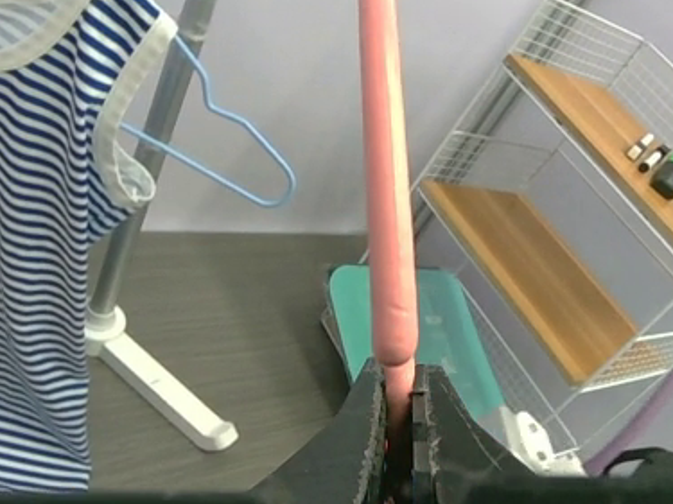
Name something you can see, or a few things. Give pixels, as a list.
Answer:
- pink hanger (383, 178)

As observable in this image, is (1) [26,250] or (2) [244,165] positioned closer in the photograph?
(1) [26,250]

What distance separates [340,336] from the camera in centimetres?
81.0

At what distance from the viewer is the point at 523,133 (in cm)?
103.8

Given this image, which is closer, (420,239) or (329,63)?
(329,63)

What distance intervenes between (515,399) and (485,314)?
126 millimetres

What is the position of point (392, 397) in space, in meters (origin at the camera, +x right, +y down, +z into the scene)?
(0.010, 0.026, 0.125)

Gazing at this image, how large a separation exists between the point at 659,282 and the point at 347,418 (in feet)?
2.686

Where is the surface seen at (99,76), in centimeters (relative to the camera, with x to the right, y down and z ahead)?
(-13.2, -9.8, 41.8)

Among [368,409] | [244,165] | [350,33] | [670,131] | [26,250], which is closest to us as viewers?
[368,409]

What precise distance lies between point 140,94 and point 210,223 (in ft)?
0.772

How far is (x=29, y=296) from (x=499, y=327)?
640 mm

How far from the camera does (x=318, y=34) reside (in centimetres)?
83.4

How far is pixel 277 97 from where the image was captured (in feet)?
2.868

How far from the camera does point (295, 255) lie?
1.022 m

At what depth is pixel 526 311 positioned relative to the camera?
0.688 metres

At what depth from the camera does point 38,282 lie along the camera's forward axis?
1.690ft

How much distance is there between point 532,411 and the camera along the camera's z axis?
0.921 meters
